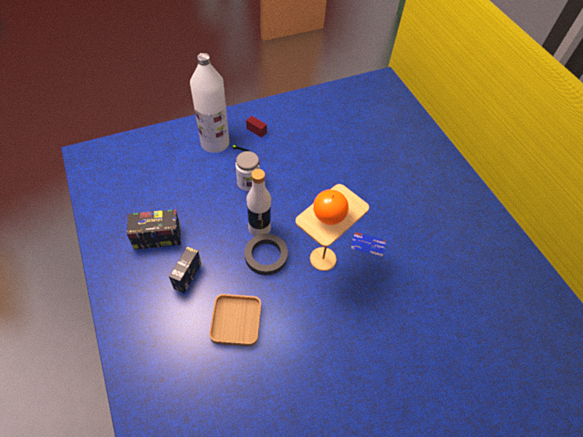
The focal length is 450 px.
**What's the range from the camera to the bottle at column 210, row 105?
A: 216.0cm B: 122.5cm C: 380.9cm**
B: 122.5cm

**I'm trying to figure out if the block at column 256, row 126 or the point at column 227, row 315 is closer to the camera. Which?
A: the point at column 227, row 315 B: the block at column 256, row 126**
A: the point at column 227, row 315

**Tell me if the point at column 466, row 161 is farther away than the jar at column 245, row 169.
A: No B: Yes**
B: Yes

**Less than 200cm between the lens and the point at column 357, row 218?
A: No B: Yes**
B: Yes

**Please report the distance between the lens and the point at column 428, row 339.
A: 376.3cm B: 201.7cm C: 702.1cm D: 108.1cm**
D: 108.1cm

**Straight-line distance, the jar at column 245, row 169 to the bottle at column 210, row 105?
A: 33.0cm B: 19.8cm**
B: 19.8cm

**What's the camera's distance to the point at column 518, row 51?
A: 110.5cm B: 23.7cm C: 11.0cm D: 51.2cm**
A: 110.5cm

